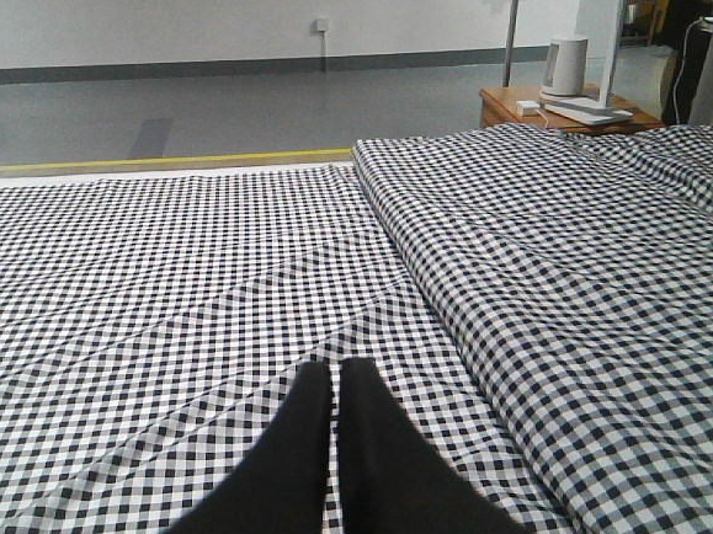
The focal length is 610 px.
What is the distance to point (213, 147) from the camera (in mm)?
3218

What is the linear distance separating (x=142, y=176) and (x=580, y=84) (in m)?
1.385

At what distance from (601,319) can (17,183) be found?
128.5 cm

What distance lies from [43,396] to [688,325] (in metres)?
0.795

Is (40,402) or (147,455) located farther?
(40,402)

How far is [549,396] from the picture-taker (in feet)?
2.171

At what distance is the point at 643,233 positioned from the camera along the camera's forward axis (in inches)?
38.00

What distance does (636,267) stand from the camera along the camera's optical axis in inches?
34.24

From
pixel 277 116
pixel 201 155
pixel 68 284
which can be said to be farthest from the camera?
pixel 277 116

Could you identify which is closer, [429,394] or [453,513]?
[453,513]

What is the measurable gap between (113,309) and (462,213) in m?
0.603

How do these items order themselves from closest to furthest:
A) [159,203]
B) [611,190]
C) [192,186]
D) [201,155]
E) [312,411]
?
[312,411]
[611,190]
[159,203]
[192,186]
[201,155]

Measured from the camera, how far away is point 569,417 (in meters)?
0.633

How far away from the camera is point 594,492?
56.9cm

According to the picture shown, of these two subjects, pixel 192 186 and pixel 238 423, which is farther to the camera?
pixel 192 186

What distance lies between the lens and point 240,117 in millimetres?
3677

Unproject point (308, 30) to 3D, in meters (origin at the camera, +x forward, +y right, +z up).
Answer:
(4.635, -0.367, 1.820)

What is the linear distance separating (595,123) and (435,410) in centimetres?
128.1

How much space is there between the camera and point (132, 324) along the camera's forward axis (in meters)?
0.909

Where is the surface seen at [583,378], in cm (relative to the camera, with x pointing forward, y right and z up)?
(67.1, 24.3, -11.9)

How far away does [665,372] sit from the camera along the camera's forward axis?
2.202 feet

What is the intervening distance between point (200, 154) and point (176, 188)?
182.8 centimetres

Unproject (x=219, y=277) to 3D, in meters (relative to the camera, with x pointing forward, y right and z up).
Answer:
(1.026, -0.231, -0.018)
